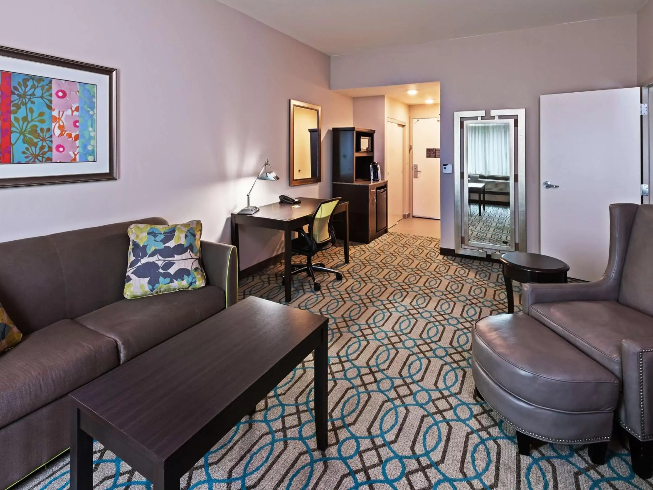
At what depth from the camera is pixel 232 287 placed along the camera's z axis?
2.63 meters

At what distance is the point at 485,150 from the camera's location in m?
4.60

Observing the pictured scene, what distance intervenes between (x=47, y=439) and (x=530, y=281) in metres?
2.84

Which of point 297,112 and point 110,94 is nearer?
point 110,94

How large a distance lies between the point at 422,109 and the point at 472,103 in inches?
109

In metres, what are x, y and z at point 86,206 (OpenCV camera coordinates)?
(-1.62, -0.26, 2.63)

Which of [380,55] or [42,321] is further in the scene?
[380,55]

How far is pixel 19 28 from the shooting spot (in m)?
2.21

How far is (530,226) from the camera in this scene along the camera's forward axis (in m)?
4.47

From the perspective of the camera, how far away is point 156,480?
1.02 metres

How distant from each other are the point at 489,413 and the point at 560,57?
3908 mm

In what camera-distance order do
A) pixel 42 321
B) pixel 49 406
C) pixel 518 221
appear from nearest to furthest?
pixel 49 406, pixel 42 321, pixel 518 221

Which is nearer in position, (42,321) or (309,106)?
(42,321)

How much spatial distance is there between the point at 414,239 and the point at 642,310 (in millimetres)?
3943

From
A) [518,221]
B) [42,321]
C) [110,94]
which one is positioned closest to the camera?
[42,321]

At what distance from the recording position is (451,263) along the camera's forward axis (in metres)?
4.74

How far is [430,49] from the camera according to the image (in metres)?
4.79

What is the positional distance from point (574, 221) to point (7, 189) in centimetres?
474

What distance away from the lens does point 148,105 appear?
298 centimetres

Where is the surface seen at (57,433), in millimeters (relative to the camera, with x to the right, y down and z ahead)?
(-1130, 792, 1636)

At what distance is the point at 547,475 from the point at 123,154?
3.13 m

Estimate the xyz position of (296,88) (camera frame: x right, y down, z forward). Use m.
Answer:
(-0.37, -1.90, 4.74)

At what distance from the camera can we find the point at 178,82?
3.21m
